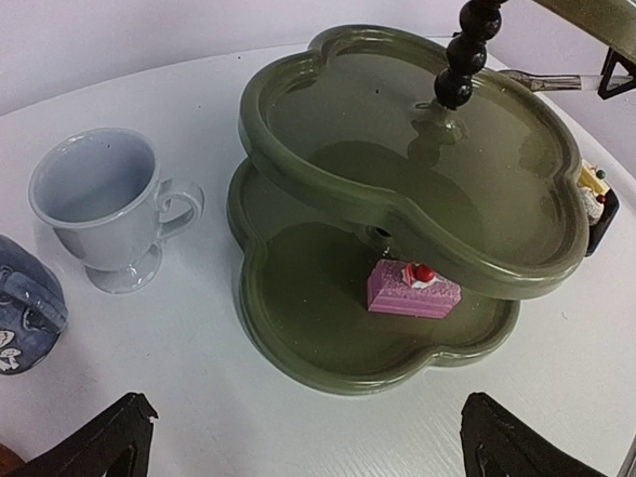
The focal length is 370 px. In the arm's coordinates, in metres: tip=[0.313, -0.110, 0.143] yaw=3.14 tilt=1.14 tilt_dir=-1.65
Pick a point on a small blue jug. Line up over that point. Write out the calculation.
Small blue jug: at (5, 301)
Going straight down, the gripper lands at: (269, 455)
Offset right in the picture ≈ -0.169 m
Offset up in the picture ≈ 0.054 m
Picture right, in the arm's axes = (cos(yaw), sin(yaw)) = (cos(3.14), sin(3.14)) = (-1.000, 0.002)
Picture up, in the arm's axes = (-sin(yaw), cos(yaw)) = (-0.002, -1.000)
Move = offset right × picture right + offset up × picture up = -0.169 × (-1.000, 0.002) + 0.054 × (-0.002, -1.000) = (0.169, -0.054) m
Target = tip + move = (0.313, -0.110) + (0.169, -0.054) = (0.482, -0.164) m
Distance to move = √(0.169² + (-0.054)²) = 0.177 m
Lined up before moving (within 0.02 m)? 0.177 ≥ 0.02, so no
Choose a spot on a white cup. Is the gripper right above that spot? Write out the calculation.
White cup: at (97, 198)
Going straight down, the gripper lands at: (269, 455)
Offset right in the picture ≈ -0.141 m
Offset up in the picture ≈ 0.152 m
Picture right, in the arm's axes = (cos(yaw), sin(yaw)) = (cos(3.14), sin(3.14)) = (-1.000, 0.002)
Picture up, in the arm's axes = (-sin(yaw), cos(yaw)) = (-0.002, -1.000)
Move = offset right × picture right + offset up × picture up = -0.141 × (-1.000, 0.002) + 0.152 × (-0.002, -1.000) = (0.141, -0.152) m
Target = tip + move = (0.313, -0.110) + (0.141, -0.152) = (0.454, -0.262) m
Distance to move = √(0.141² + (-0.152)²) = 0.207 m
Lined up (within 0.02 m)? 0.207 ≥ 0.02, so no
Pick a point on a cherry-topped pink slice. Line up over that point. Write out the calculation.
Cherry-topped pink slice: at (411, 290)
Going straight down, the gripper lands at: (269, 455)
Offset right in the picture ≈ 0.094 m
Offset up in the picture ≈ 0.111 m
Picture right, in the arm's axes = (cos(yaw), sin(yaw)) = (cos(3.14), sin(3.14)) = (-1.000, 0.002)
Picture up, in the arm's axes = (-sin(yaw), cos(yaw)) = (-0.002, -1.000)
Move = offset right × picture right + offset up × picture up = 0.094 × (-1.000, 0.002) + 0.111 × (-0.002, -1.000) = (-0.094, -0.111) m
Target = tip + move = (0.313, -0.110) + (-0.094, -0.111) = (0.219, -0.221) m
Distance to move = √((-0.094)² + (-0.111)²) = 0.145 m
Lined up before moving (within 0.02 m)? 0.145 ≥ 0.02, so no
